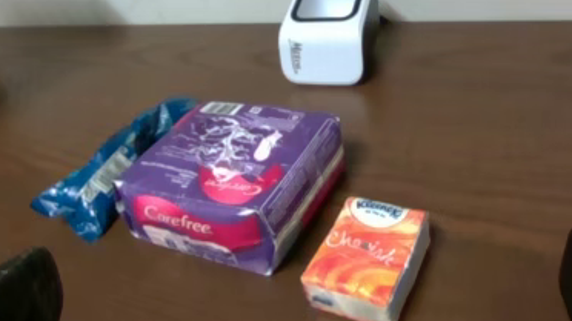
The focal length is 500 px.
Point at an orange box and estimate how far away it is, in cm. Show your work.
Position in the image: (359, 275)
Endpoints: (344, 315), (386, 205)
Size in the image = √((386 − 344)² + (315 − 205)²) = 118 px
True size ≈ 6.9 cm
Distance from the camera = focal length × true size ÷ size in the image = 500 × 6.9 ÷ 118 = 29.2 cm
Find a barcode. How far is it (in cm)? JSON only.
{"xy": [229, 109], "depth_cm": 38.9}
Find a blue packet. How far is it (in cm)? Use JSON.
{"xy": [79, 198], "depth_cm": 36.7}
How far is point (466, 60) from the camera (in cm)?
51.0
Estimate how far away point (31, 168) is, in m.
0.474
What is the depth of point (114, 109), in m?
0.550
